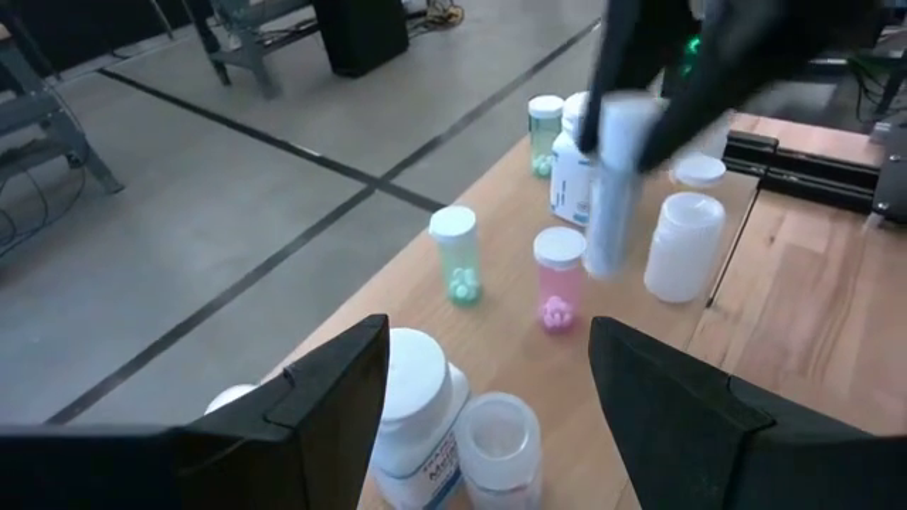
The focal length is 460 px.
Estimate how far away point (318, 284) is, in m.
1.73
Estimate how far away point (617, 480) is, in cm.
20.7
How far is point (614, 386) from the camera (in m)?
0.09
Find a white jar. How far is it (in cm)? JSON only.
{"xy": [427, 394], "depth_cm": 16.0}
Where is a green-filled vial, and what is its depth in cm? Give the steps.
Position in the image: (451, 225)
Opposite edges: (440, 257), (477, 254)
Size in the image = √((477 - 440)² + (257 - 254)²) = 37 px
True size ≈ 2.2 cm
Depth = focal length × true size / size in the image = 460 × 2.2 / 37 = 27.4 cm
